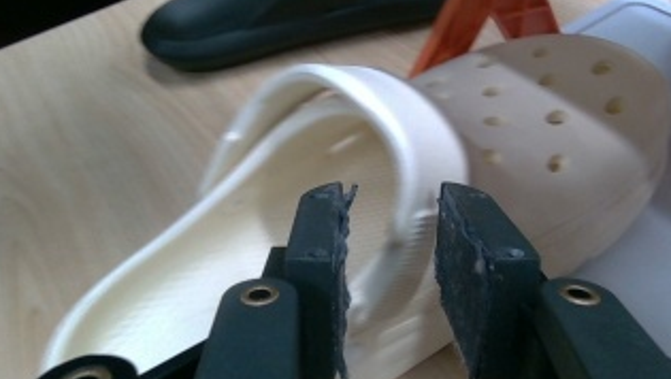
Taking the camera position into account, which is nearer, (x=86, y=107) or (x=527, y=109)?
(x=527, y=109)

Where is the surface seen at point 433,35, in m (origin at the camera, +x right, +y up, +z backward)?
(0.050, 0.078, -0.233)

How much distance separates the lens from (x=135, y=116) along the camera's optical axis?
1.030 feet

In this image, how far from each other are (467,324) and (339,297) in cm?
2.4

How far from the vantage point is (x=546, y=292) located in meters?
0.07

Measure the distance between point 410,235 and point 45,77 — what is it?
345 millimetres

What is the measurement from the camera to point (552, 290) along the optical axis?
70 millimetres

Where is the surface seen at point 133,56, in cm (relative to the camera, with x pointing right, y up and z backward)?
(-15.3, 10.1, -35.9)

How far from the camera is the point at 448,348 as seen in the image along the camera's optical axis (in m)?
0.19

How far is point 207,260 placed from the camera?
0.616 ft

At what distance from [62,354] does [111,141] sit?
166 mm

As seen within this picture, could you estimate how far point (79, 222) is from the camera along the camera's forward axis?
0.861 feet

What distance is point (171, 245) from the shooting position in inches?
7.30

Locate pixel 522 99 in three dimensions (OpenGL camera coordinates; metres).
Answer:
(0.072, 0.035, -0.174)

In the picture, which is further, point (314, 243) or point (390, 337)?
point (390, 337)

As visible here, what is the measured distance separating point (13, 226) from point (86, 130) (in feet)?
0.25

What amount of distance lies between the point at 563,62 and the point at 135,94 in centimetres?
27.3

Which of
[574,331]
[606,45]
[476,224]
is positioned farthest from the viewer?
[606,45]

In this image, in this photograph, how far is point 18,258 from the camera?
0.826 ft

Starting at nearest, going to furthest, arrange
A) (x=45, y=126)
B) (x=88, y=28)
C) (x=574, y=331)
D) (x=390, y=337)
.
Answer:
(x=574, y=331)
(x=390, y=337)
(x=45, y=126)
(x=88, y=28)

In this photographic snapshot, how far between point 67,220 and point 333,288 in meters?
0.24

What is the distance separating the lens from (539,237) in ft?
0.48

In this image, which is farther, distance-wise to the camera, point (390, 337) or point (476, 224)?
point (390, 337)
